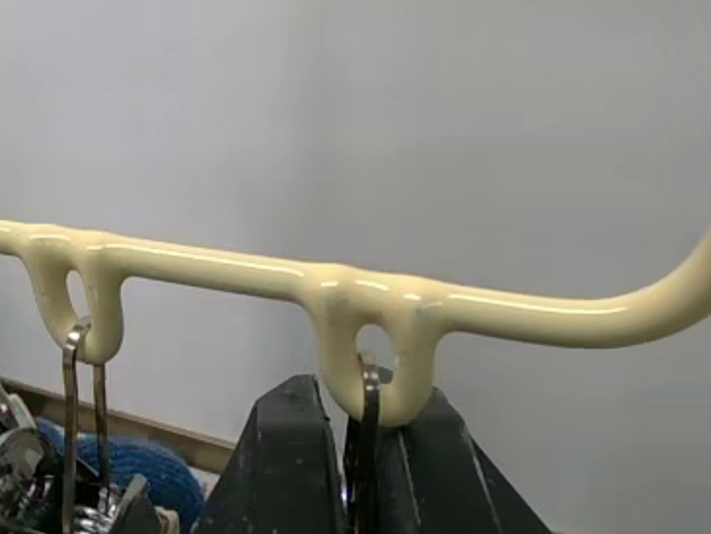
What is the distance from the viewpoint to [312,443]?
0.078m

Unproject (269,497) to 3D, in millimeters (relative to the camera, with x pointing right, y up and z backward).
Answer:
(-8, -22, -70)

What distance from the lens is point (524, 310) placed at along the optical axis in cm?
7.7

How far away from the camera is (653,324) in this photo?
0.074m

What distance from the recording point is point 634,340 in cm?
7.5

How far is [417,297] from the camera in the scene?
0.080m

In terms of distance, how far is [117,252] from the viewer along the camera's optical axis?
0.094 m

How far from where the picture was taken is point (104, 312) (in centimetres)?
9.9

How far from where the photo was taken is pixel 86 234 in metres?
0.096

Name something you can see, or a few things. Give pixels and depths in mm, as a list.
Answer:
- end clip (369, 416): 84 mm

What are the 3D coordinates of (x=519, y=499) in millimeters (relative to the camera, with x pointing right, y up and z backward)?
(16, -22, -73)
